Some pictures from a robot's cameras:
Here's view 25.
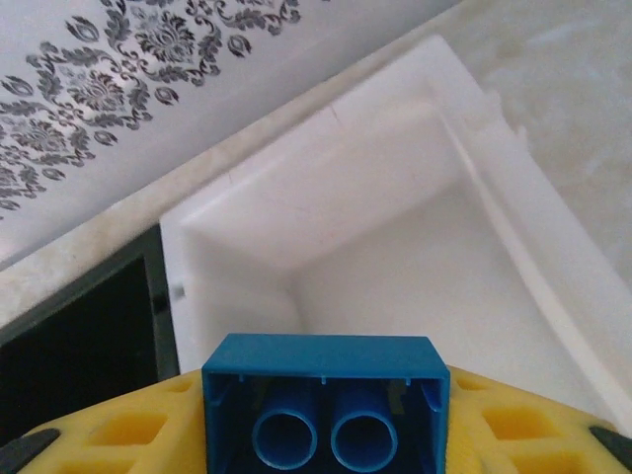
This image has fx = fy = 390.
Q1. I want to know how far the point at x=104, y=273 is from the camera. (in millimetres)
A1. ~163 millimetres

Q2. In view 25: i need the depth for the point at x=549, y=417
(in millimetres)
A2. ~67 millimetres

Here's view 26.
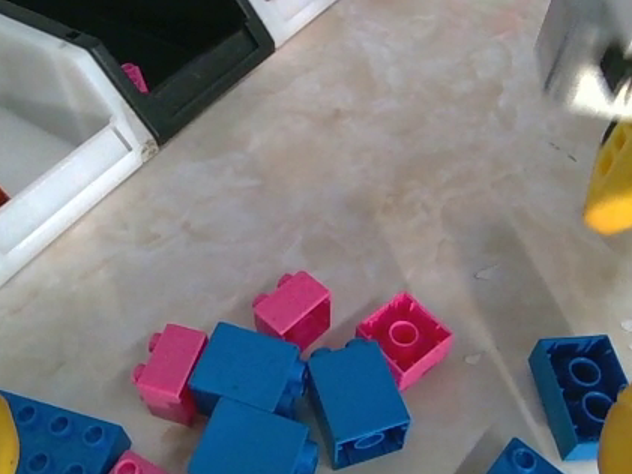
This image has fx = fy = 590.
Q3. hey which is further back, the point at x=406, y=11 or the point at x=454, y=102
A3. the point at x=406, y=11

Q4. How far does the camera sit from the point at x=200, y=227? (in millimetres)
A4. ~340 millimetres

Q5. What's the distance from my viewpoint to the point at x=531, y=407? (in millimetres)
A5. ~271 millimetres

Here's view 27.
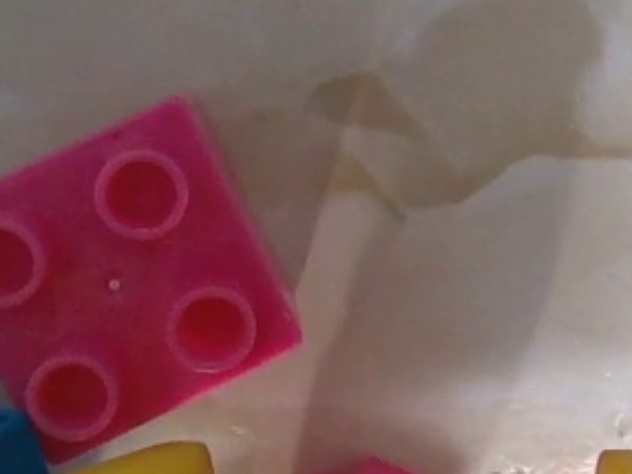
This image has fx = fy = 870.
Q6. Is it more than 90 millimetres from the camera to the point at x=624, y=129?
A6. yes

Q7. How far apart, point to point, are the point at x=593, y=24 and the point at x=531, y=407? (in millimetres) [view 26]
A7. ~182 millimetres

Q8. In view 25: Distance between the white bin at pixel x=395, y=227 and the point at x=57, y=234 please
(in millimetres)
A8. ~321 millimetres

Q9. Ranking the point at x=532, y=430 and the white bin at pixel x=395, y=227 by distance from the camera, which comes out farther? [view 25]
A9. the white bin at pixel x=395, y=227

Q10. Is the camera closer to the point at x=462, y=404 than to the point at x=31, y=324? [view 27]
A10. no

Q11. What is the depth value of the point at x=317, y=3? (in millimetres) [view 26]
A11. ~438 millimetres

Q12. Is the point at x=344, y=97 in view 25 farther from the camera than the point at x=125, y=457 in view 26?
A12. no

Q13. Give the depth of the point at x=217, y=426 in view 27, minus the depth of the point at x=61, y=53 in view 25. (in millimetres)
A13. -88 millimetres

